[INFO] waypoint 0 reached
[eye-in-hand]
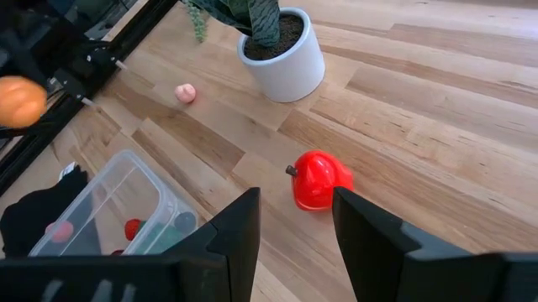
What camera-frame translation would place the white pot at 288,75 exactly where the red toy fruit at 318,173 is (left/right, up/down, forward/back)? right: 23mm, down: 110mm, back: 74mm
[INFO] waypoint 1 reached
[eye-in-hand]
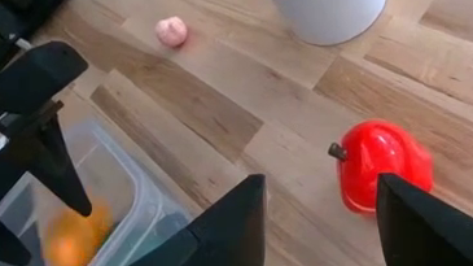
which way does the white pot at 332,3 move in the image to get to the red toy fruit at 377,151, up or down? down
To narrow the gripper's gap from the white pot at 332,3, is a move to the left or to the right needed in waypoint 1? right
